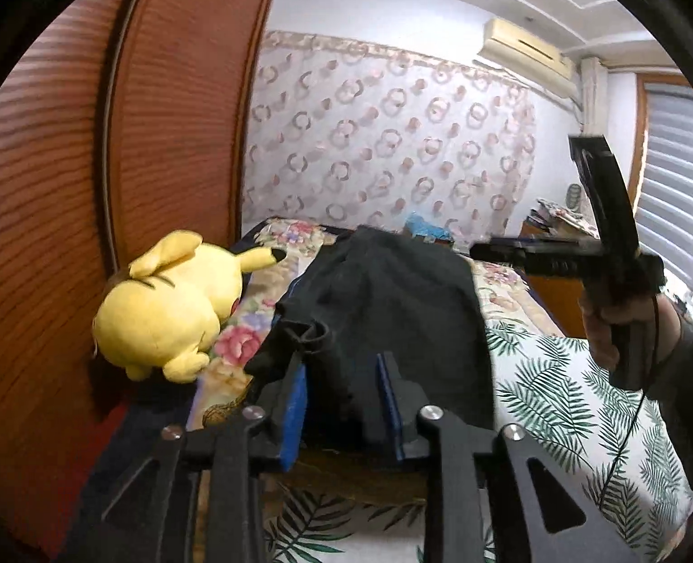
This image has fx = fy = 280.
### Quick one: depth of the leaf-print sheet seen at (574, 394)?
approximately 24.9cm

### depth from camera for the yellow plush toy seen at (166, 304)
approximately 37.5cm

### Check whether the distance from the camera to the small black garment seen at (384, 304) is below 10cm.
no

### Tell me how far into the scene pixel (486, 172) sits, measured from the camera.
approximately 180.9cm

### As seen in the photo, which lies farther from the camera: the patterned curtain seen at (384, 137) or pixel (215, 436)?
the patterned curtain seen at (384, 137)

